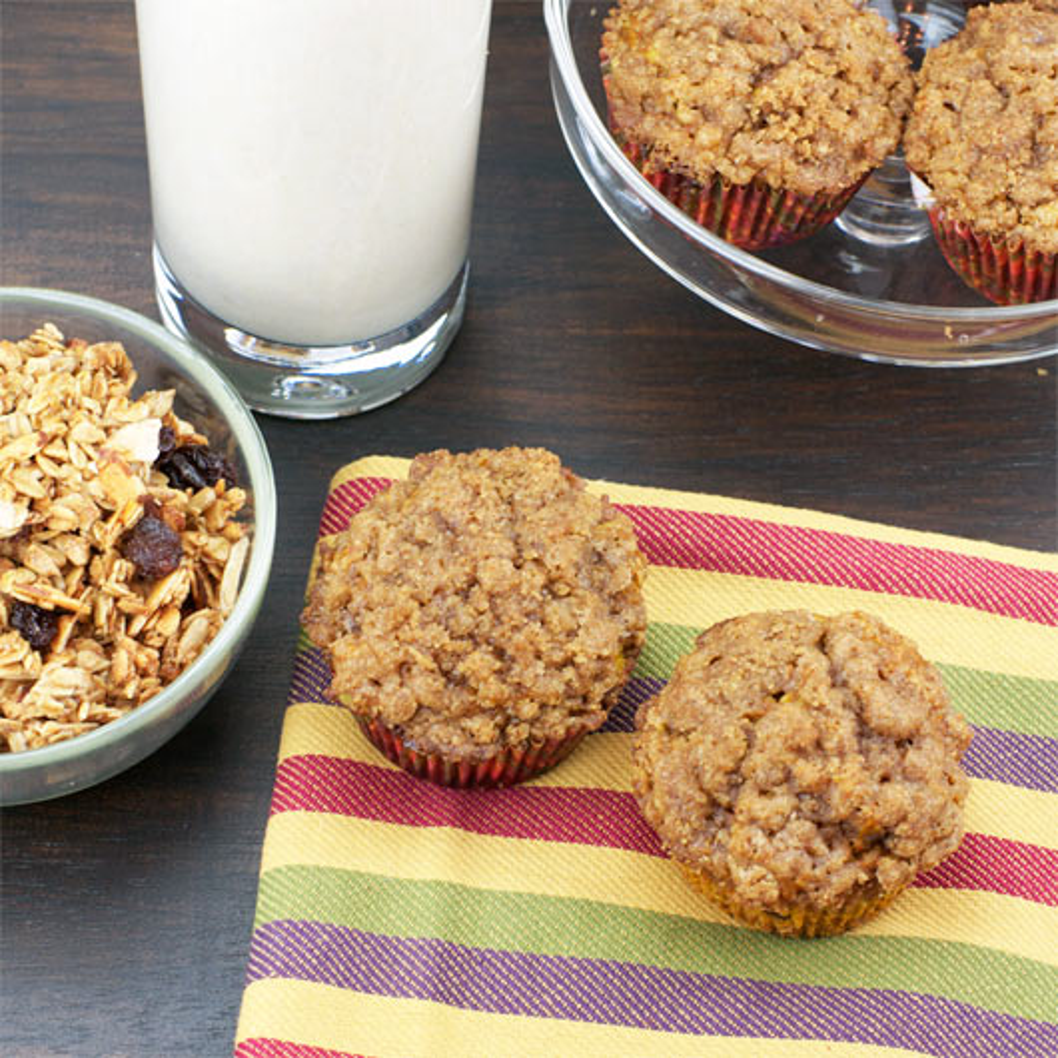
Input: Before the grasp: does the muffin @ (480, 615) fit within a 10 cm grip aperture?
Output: Yes.
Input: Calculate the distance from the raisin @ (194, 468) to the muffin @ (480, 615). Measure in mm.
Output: 76 mm.
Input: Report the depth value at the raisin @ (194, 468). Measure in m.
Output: 0.554 m.
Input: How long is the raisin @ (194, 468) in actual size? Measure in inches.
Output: 0.7 in.
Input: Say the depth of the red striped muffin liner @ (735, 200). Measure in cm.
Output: 57.7 cm.
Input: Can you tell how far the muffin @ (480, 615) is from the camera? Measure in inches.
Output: 20.7 in.
